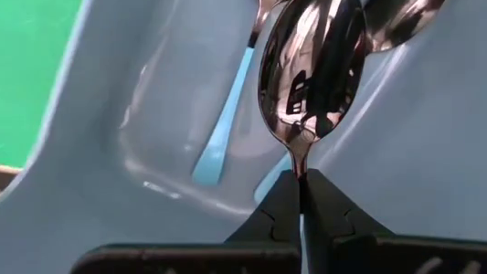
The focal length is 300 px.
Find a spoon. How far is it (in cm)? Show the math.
Location: (314, 55)
Opposite edges: (262, 58), (356, 89)
Size in pixels = √((356 - 262)² + (89 - 58)²) = 99 px
Physical size ≈ 3.3 cm
Distance = focal length × physical size / size in pixels = 300 × 3.3 / 99 = 10.0 cm
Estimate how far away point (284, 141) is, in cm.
10.1
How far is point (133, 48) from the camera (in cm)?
18.4
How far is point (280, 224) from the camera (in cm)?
6.6
